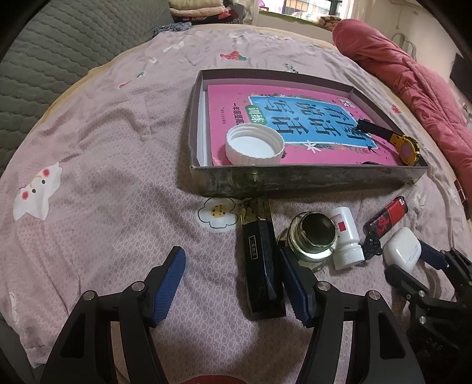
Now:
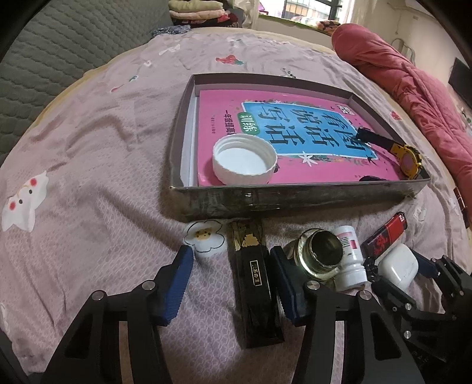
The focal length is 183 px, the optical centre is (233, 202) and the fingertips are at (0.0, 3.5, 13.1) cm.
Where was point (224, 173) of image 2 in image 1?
[237, 157]
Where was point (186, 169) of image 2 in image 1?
[201, 154]
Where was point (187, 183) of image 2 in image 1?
[203, 165]
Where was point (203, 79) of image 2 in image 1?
[211, 74]
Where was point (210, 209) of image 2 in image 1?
[226, 188]
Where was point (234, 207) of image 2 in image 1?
[247, 186]
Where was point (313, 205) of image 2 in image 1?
[318, 186]
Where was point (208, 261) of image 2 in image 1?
[223, 235]
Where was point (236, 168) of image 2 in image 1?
[248, 152]
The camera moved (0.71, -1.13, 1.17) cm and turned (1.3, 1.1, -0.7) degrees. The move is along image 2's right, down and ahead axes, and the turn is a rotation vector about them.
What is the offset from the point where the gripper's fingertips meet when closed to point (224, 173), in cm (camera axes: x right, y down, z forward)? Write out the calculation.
Same point in image 1: (237, 157)
Lens distortion: small
Corrected for the turn = (237, 157) rotated by (-1.3, -1.1, 0.7) degrees = (234, 161)
Parallax in y = 161 - 173 = -12 px
Pixels from centre = 161 - 202 = -41 px
Depth = (focal length × move down - pixels from centre × move ahead) / parallax = (183 × (-1.13) - (-41) × 1.17) / (-12) = (-206.79 - (-47.97)) / (-12) = -158.82 / (-12) = 13.2 cm
Right of the camera = (x - centre x) × depth / focal length = (224 - 233) × 13.2 / 183 = -0.6 cm
Down from the camera = (y - centre y) × depth / focal length = (173 - 202) × 13.2 / 183 = -2.1 cm
From the fingertips = (right, down, depth) - fingertips = (-0.6, -2.1, 13.2) - (0.0, 3.5, 13.1) = (-0.6, -5.6, 0.1) cm
Would closing now pinch that exact spot? no
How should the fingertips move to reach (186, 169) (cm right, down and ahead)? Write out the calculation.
Same point in image 1: (201, 154)
Lens distortion: small
Corrected for the turn = (201, 154) rotated by (-1.3, -1.1, 0.7) degrees = (198, 158)
Parallax in x = 198 - 186 = 12 px
Pixels from centre = 198 - 233 = -35 px
Depth = (focal length × move right - pixels from centre × move ahead) / parallax = (183 × 0.71 - (-35) × 1.17) / 12 = (129.93 - (-40.95)) / 12 = 170.88 / 12 = 14.2 cm
Right of the camera = (x - centre x) × depth / focal length = (186 - 233) × 14.2 / 183 = -3.6 cm
Down from the camera = (y - centre y) × depth / focal length = (169 - 202) × 14.2 / 183 = -2.6 cm
From the fingertips = (right, down, depth) - fingertips = (-3.6, -2.6, 14.2) - (0.0, 3.5, 13.1) = (-3.6, -6.1, 1.1) cm
Would closing now pinch that exact spot? no
